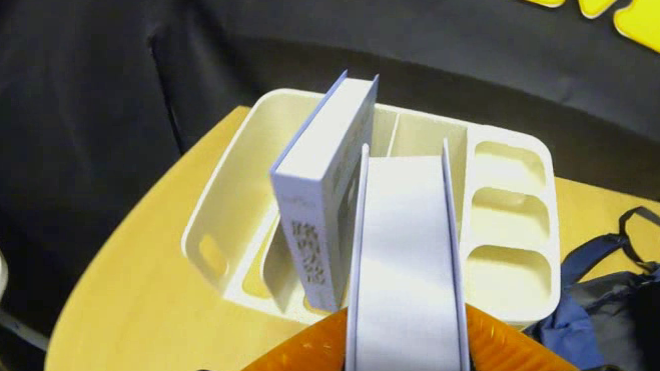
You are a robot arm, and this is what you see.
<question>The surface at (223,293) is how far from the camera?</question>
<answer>350 mm.</answer>
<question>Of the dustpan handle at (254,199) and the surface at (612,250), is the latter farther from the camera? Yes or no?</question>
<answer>Not in the image.</answer>
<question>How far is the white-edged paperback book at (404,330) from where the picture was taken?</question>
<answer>99 mm.</answer>
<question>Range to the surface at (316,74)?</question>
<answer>551 mm.</answer>
